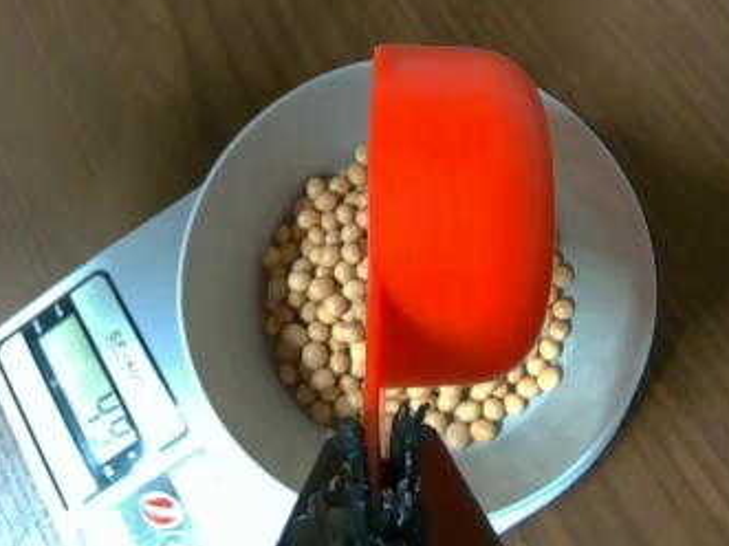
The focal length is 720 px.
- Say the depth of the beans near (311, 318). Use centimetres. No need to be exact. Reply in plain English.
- Looking through the camera, the beans near (311, 318) is about 22 centimetres away.
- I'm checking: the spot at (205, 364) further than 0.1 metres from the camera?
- yep
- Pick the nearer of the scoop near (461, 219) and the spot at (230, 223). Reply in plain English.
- For the scoop near (461, 219) versus the spot at (230, 223), closer to the camera is the scoop near (461, 219).
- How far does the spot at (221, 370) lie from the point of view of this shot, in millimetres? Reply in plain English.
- In this image, the depth of the spot at (221, 370) is roughly 192 millimetres.
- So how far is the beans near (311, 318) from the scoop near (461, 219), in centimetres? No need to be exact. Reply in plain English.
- In the real scene, the beans near (311, 318) and the scoop near (461, 219) are separated by 13 centimetres, point to point.
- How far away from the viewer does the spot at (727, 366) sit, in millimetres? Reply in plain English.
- Measured from the camera, the spot at (727, 366) is 246 millimetres away.
